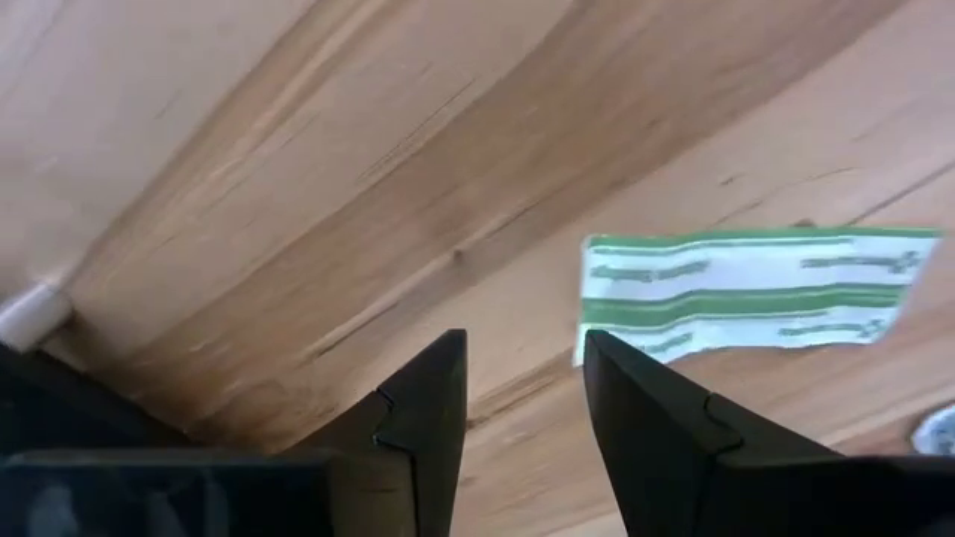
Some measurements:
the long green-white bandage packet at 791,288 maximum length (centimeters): 8.6
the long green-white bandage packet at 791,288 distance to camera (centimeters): 12.4
